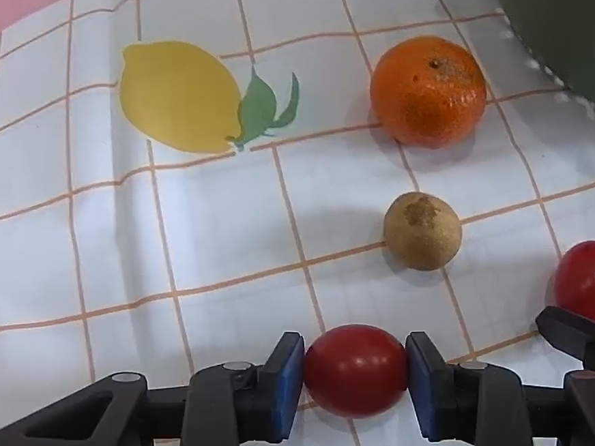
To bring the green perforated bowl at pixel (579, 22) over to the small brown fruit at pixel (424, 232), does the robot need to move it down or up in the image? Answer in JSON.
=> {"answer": "down"}
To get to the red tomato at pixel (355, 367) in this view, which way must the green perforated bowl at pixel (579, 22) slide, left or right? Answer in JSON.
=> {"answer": "left"}
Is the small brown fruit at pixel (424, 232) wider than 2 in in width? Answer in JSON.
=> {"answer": false}
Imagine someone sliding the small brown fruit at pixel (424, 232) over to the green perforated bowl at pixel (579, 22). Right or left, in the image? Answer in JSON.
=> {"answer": "right"}
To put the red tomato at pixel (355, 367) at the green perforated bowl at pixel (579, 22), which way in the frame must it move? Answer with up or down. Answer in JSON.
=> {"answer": "up"}
